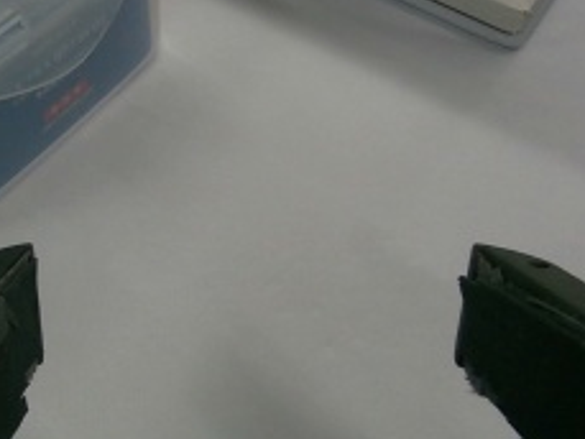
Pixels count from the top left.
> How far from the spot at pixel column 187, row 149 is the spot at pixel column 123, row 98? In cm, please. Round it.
about 3 centimeters
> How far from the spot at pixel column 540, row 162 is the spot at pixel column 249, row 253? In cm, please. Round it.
about 11 centimeters
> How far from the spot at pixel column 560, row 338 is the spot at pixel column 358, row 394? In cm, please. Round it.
about 9 centimeters
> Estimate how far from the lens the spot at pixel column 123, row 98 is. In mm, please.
about 195 millimeters
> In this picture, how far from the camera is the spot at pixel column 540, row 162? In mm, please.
about 208 millimeters
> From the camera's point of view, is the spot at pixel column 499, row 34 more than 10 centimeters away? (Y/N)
Y
